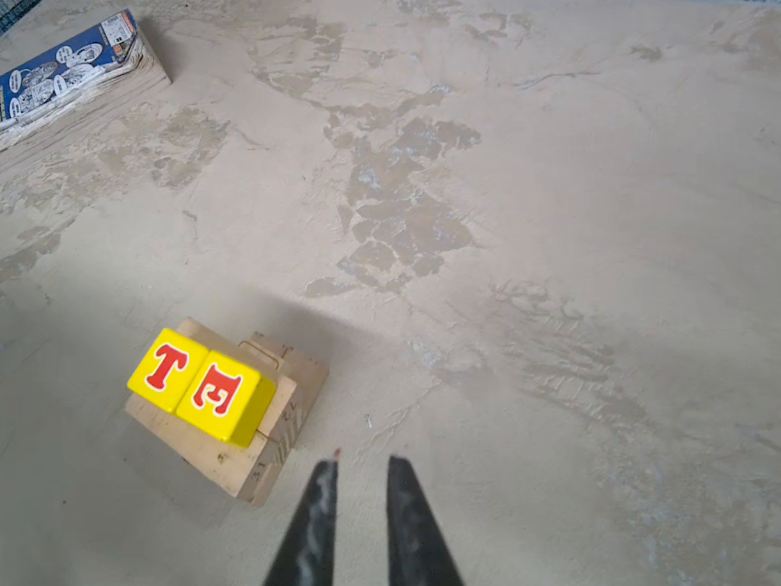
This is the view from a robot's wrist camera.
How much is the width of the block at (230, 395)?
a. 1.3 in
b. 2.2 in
a
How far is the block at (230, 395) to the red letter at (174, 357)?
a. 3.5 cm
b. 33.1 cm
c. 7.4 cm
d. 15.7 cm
a
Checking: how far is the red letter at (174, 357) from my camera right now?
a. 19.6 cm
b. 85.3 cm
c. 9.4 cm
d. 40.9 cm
a
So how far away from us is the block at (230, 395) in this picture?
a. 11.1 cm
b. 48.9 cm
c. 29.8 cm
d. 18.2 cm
d
